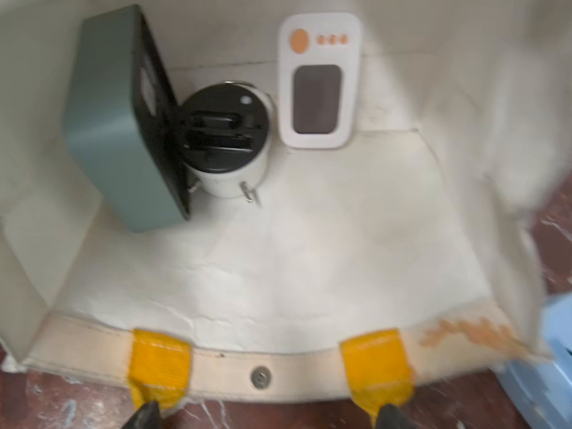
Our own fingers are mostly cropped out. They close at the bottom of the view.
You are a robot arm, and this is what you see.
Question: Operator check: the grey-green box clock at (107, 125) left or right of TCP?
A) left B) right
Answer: A) left

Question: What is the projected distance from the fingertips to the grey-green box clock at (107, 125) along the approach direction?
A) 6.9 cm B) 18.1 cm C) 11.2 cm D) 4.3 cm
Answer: C) 11.2 cm

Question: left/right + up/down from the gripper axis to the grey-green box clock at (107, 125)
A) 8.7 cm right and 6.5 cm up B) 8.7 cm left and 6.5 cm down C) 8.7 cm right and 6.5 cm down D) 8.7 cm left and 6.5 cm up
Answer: D) 8.7 cm left and 6.5 cm up

